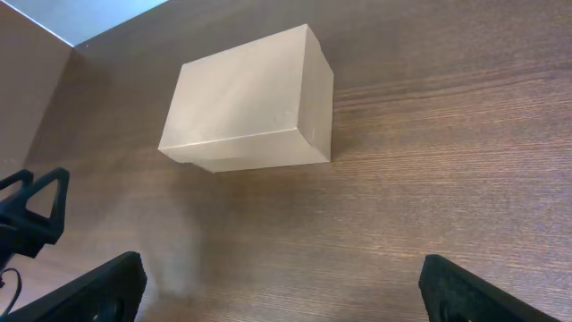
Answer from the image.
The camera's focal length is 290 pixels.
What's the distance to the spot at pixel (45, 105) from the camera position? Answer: That's 0.872 m.
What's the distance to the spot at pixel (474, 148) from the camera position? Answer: That's 0.294 m.
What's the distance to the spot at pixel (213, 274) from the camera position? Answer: That's 0.388 m.
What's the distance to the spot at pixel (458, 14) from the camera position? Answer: That's 0.353 m.
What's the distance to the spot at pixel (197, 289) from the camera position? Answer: That's 0.392 m.
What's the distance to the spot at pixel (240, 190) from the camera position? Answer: That's 0.416 m.
